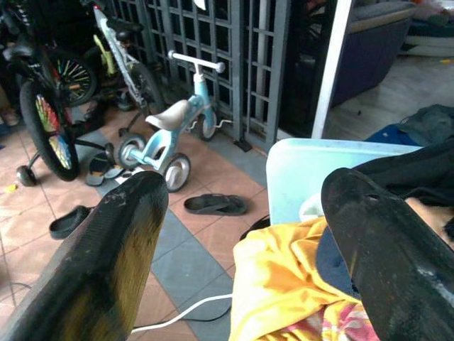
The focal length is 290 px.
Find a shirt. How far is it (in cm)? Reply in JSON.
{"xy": [284, 285], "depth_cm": 24.5}
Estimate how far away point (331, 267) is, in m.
0.219
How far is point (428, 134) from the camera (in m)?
1.229
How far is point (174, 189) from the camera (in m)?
1.143
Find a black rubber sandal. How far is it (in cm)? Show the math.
Position in the image: (214, 204)
Opposite edges: (184, 203), (249, 205)
Size in the image = √((249 − 184)² + (205 − 203)²) = 65 px
True size ≈ 25.0 cm
Depth = focal length × true size / size in the image = 290 × 25.0 / 65 = 111.5 cm
